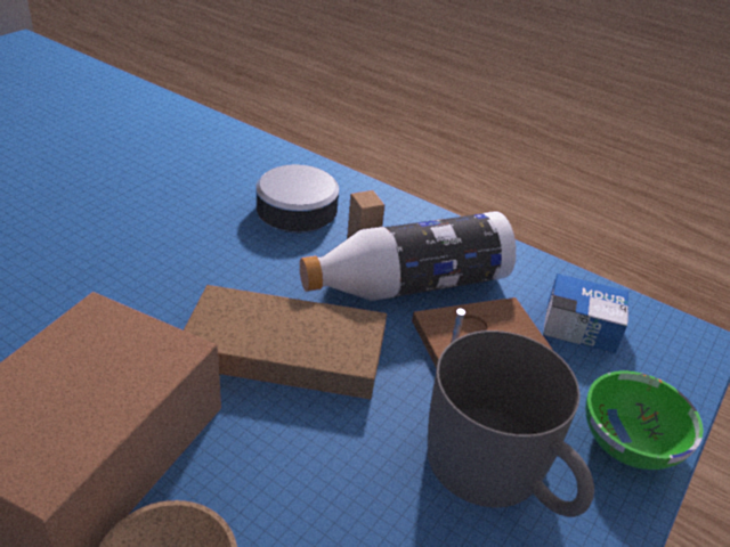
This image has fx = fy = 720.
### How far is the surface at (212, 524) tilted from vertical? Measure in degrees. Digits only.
35

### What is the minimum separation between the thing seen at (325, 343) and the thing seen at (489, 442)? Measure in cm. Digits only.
5.1

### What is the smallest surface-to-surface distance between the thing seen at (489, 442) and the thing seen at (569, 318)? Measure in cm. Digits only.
10.6

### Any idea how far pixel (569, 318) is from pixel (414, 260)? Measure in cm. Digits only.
14.2

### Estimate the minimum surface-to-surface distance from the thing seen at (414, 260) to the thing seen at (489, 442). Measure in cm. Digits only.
12.0

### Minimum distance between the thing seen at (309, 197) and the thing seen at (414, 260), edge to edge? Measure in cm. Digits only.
7.0

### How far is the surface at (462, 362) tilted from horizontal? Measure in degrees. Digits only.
89

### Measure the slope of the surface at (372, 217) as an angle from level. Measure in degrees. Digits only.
90

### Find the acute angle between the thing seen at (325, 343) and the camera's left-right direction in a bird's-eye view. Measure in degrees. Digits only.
8

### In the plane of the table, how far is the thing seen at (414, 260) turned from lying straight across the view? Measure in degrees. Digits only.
19

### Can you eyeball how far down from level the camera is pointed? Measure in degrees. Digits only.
38

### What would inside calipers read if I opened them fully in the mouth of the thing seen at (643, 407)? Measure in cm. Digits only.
7.8

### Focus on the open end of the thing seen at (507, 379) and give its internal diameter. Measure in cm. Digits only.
9.2

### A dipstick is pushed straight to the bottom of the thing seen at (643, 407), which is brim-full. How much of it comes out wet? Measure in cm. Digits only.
3.1

